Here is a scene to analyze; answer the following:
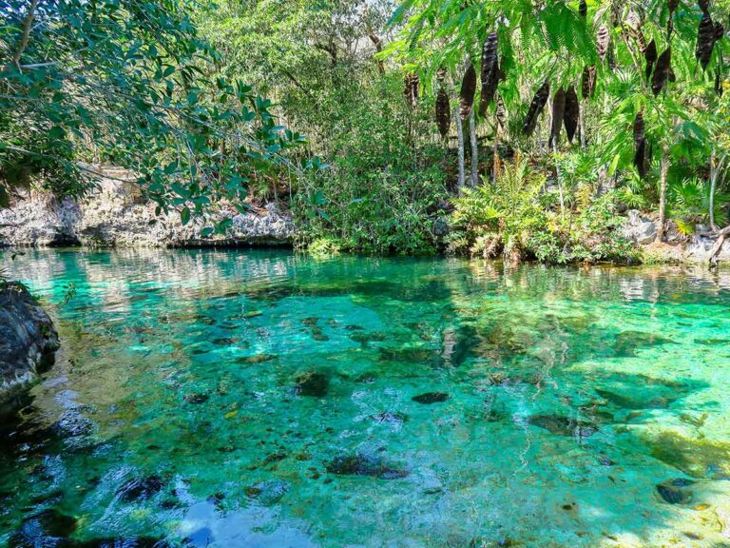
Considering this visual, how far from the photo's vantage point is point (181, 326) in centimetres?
845

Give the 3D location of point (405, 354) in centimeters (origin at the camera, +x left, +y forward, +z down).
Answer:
(-55, 655, 109)

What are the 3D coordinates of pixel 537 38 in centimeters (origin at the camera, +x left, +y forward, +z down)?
(-94, 264, -128)

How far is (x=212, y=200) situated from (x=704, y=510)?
4.06m

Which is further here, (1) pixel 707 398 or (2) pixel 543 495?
(1) pixel 707 398

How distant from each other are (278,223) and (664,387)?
19.7m

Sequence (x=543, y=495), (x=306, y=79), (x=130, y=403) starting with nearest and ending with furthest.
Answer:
(x=543, y=495), (x=130, y=403), (x=306, y=79)

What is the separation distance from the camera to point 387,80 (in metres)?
19.7

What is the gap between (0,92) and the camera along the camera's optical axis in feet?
15.9

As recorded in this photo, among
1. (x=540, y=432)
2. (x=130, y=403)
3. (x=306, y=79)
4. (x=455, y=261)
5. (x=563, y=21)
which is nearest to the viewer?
(x=563, y=21)

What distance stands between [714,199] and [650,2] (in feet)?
42.8

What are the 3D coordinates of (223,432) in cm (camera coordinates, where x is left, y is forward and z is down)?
(128, 439, 143)

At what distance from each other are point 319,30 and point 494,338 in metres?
18.1

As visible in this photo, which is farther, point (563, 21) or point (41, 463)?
point (41, 463)

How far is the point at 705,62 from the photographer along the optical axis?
2650 millimetres

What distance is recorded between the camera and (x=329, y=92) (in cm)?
2083

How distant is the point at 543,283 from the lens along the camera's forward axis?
1144 cm

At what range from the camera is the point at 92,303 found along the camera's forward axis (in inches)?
427

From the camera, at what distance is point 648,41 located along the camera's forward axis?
10.7 feet

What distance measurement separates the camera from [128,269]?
16812mm

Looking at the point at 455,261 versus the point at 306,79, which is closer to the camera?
the point at 455,261

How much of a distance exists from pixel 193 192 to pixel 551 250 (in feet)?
42.6

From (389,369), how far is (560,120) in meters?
3.74
